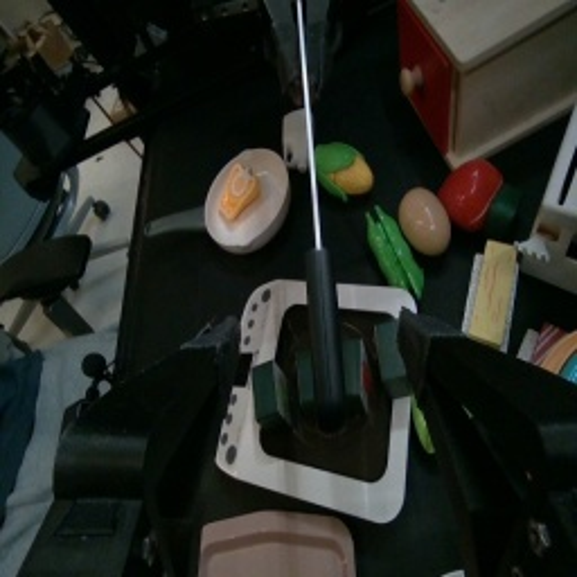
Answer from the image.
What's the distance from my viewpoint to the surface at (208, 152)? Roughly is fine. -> It's roughly 56 cm from the lens.
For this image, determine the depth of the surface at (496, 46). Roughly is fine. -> Maybe 31 cm.
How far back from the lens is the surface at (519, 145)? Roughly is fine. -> Roughly 39 cm from the viewpoint.
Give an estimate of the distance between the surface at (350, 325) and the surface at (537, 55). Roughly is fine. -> About 27 cm.
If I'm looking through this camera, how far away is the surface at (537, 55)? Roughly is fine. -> Approximately 34 cm.
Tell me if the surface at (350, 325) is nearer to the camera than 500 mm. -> yes
